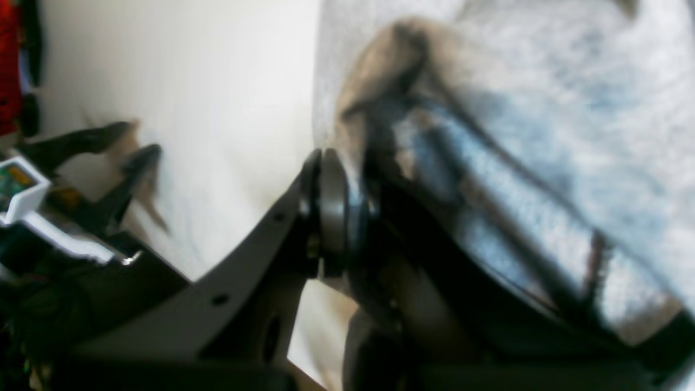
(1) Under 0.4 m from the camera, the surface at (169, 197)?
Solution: yes
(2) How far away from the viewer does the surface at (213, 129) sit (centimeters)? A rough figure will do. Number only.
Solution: 25
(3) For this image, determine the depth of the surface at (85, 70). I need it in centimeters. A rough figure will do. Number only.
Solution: 38
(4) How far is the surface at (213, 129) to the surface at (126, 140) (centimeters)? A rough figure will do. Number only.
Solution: 18
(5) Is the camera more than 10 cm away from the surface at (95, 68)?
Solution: yes
